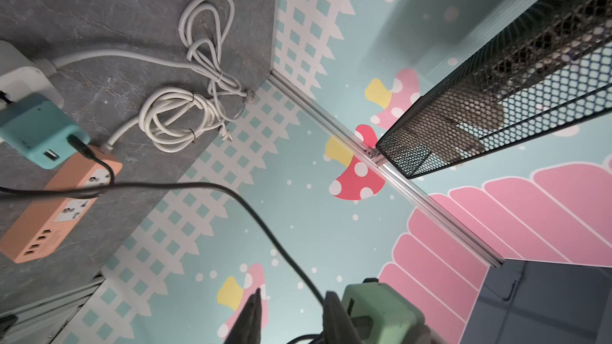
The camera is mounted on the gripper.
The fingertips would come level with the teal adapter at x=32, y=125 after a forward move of 109 mm.
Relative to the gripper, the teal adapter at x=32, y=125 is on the left.
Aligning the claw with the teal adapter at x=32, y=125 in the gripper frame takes 196 mm left and 43 mm up.
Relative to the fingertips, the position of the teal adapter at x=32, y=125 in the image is higher.
